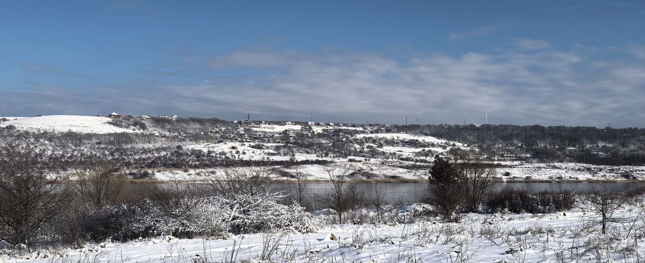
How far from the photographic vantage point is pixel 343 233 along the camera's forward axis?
12.0 metres

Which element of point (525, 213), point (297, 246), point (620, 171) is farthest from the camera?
point (620, 171)

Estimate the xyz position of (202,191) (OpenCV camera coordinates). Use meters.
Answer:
(-4.25, 2.11, 16.75)

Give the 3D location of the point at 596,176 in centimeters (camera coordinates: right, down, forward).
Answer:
(3613, 599, 6424)

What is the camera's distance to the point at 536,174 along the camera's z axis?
64519 mm

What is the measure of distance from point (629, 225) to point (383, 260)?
649cm

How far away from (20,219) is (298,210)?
26.9 ft

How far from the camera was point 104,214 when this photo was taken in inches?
578

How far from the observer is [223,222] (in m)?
13.2

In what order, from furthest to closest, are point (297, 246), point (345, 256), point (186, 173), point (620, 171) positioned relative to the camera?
point (620, 171) → point (186, 173) → point (297, 246) → point (345, 256)

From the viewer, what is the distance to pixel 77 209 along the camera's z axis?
622 inches

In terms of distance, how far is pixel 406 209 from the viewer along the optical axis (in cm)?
2391

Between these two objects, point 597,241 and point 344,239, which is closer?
point 597,241

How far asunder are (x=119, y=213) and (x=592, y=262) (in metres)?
12.8

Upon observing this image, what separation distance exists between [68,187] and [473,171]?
19112mm

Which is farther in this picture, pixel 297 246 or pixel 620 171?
pixel 620 171

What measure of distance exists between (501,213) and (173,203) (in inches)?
525

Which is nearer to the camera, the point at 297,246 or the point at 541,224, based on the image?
the point at 297,246

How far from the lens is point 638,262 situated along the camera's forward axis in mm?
5772

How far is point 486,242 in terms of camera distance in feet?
26.9

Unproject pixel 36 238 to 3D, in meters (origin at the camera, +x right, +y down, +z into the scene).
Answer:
(-8.68, 3.24, 14.16)

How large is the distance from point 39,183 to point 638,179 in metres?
65.8

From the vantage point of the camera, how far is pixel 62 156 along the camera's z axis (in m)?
69.3
